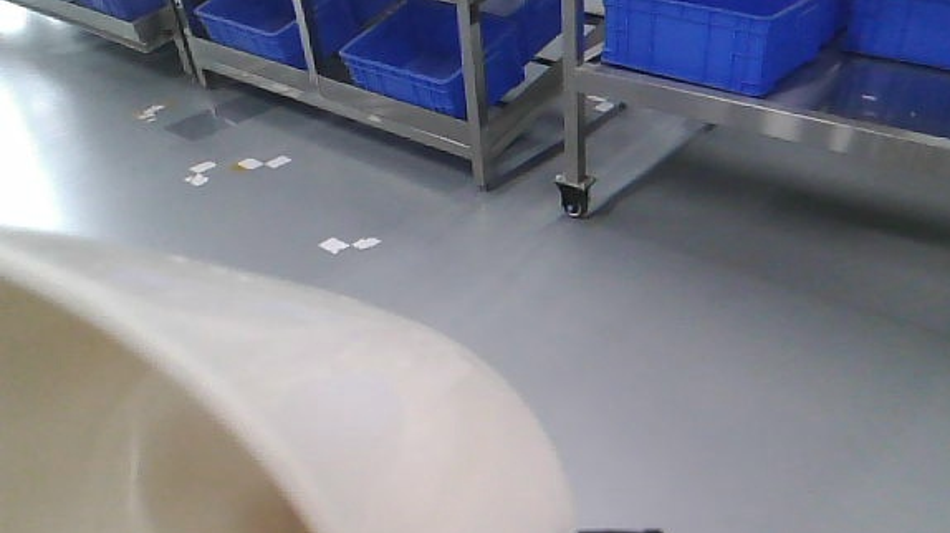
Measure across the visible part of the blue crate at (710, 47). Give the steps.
Physical size ≈ 45.3 cm
Edge pixels: (606, 47), (820, 47)
Apparent size = 820 - 606 = 214 px
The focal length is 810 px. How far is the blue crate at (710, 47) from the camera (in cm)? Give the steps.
Distance = focal length × physical size / apparent size = 810 × 45.3 / 214 = 171.5 cm
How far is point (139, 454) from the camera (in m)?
0.177
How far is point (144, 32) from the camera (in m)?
2.683
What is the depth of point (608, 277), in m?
1.835
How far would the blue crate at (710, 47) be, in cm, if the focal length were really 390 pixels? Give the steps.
Distance = focal length × physical size / apparent size = 390 × 45.3 / 214 = 82.6 cm
